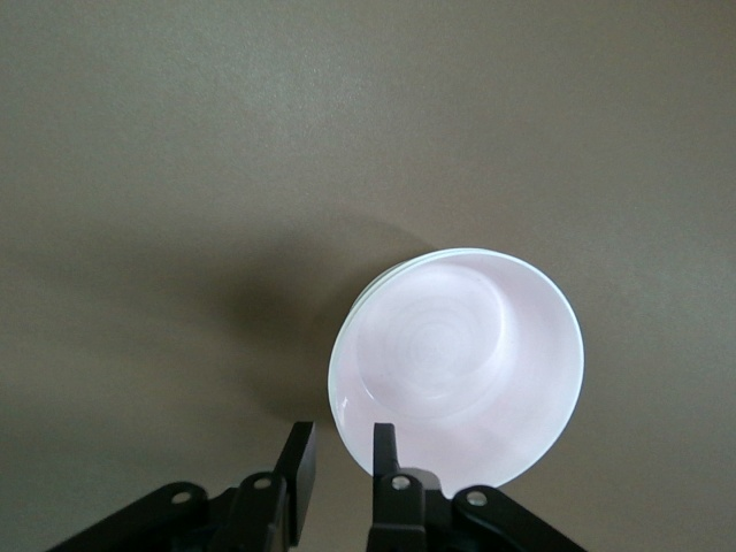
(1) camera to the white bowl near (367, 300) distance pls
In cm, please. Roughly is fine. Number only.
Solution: 21
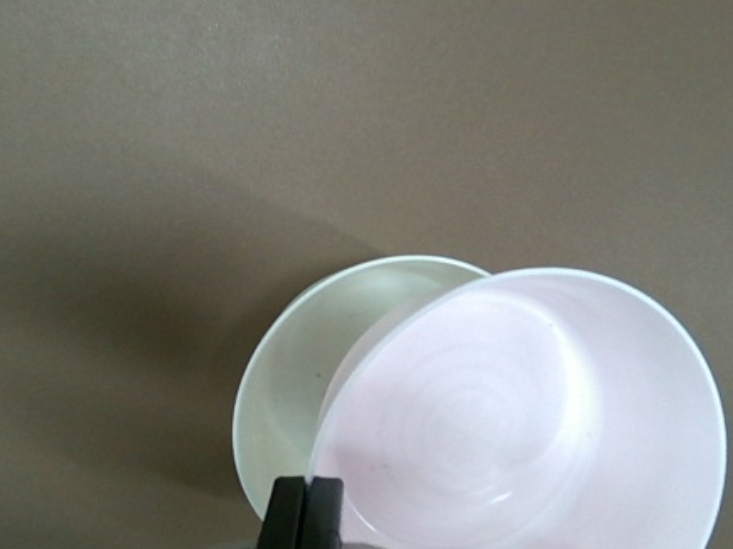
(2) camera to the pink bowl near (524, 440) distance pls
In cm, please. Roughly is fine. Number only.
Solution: 21
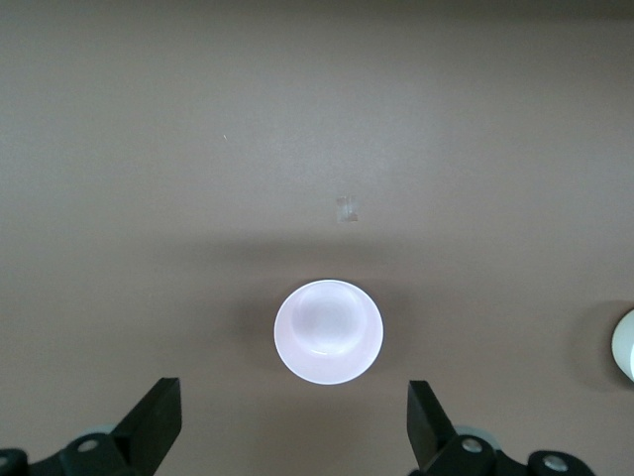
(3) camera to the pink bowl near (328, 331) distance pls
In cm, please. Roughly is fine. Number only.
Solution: 47
